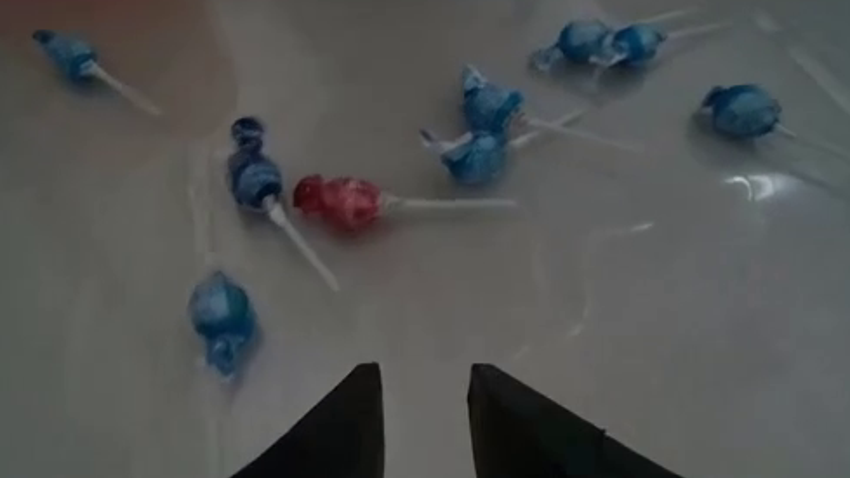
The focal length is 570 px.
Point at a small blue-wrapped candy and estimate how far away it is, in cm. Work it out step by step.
Position in the image: (223, 315)
Endpoints: (207, 278), (241, 362)
Size in the image = sqrt((241 - 207)**2 + (362 - 278)**2) = 91 px
Actual size ~ 2.9 cm
Distance = focal length * actual size / size in the image = 570 * 2.9 / 91 = 18.2 cm
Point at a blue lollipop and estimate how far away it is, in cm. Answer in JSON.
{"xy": [72, 53], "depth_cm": 25.9}
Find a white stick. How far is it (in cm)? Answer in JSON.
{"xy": [277, 214], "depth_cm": 20.5}
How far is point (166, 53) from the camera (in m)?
0.284
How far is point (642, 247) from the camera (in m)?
0.209
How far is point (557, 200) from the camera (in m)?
0.223
